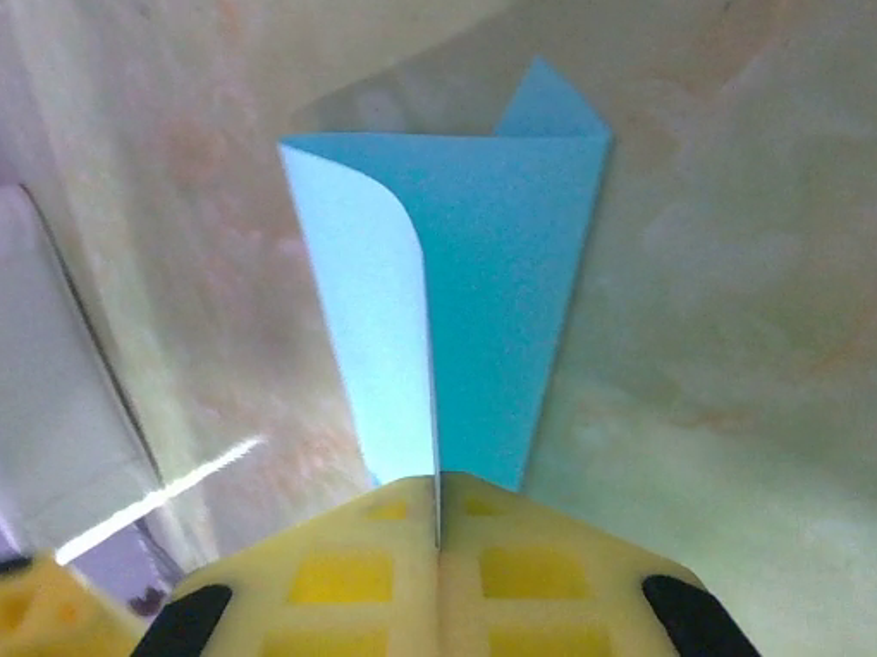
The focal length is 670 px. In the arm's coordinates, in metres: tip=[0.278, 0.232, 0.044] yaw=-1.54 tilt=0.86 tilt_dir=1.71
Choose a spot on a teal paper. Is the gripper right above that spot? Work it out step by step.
Teal paper: at (444, 243)
Spot straight below the gripper: (585, 397)
Error right in the picture ≈ -0.029 m
Error up in the picture ≈ 0.019 m
Picture right, in the arm's axes = (cos(yaw), sin(yaw)) = (cos(-1.54), sin(-1.54)) = (0.031, -1.000)
Picture up, in the arm's axes = (-sin(yaw), cos(yaw)) = (1.000, 0.031)
Move = error right × picture right + error up × picture up = -0.029 × (0.031, -1.000) + 0.019 × (1.000, 0.031) = (0.018, 0.030) m
Goal = tip + move = (0.278, 0.232) + (0.018, 0.030) = (0.296, 0.262) m
Length of the move = √(0.018² + 0.030²) = 0.035 m
Lined up (within 0.02 m)? 0.035 ≥ 0.02, so no
